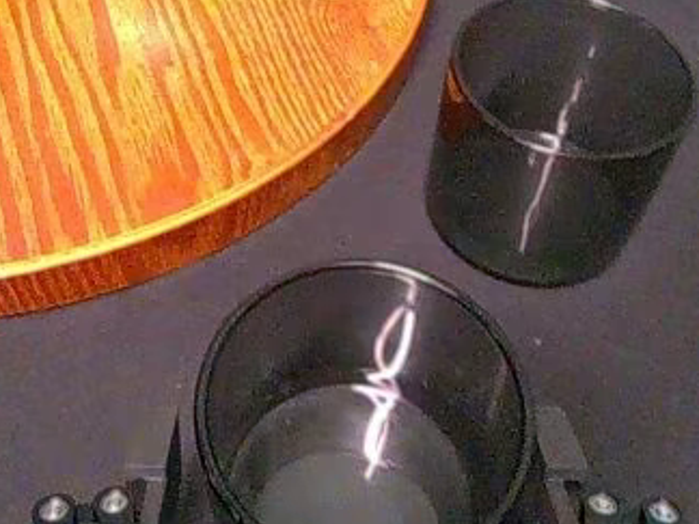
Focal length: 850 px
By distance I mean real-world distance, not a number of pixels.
Input: dist point 195,136 to point 61,65?
Output: They're about 6.1 cm apart.
Input: what depth is point 61,65 at
Output: 29.2 cm from the camera.
Input: From the camera's point of view, is point 590,274 or point 436,9 farther away?
Output: Point 436,9 sits farther back.
Input: I need to know which of point 158,236 and point 195,136 is farther from the camera.
Output: point 195,136
Input: What's the camera depth reading for point 149,18?
Output: 30.8 cm.
Input: From where this photo was taken, how far away is point 277,11?
Output: About 31.1 cm.
